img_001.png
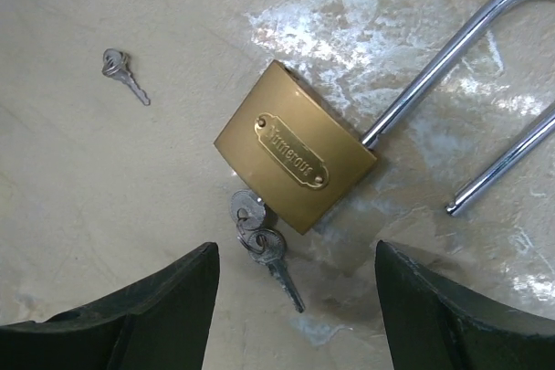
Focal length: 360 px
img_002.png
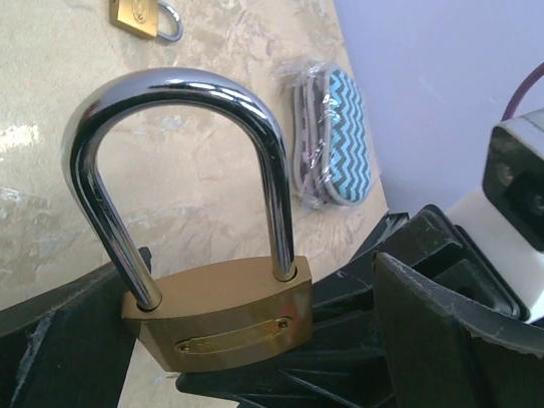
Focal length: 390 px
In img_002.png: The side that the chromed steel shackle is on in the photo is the left.
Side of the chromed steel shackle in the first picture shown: right.
